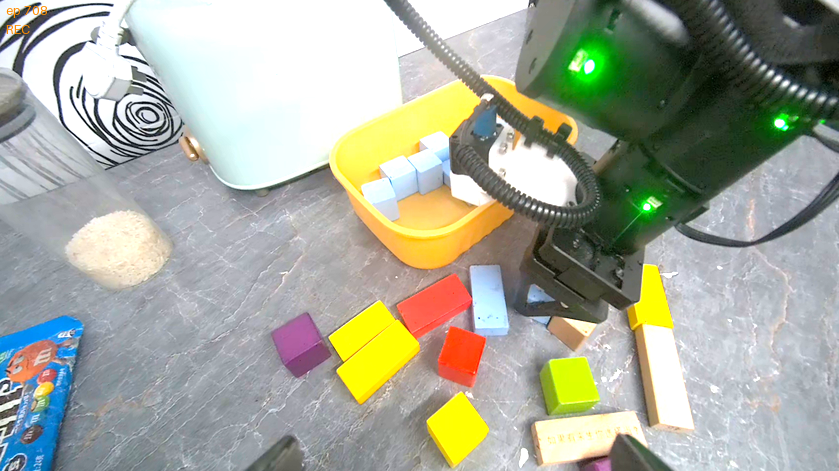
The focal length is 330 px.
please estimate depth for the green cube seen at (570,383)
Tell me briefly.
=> Roughly 0.235 m from the viewpoint.
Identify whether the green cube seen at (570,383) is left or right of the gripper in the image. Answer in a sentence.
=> Pretty sure it's right.
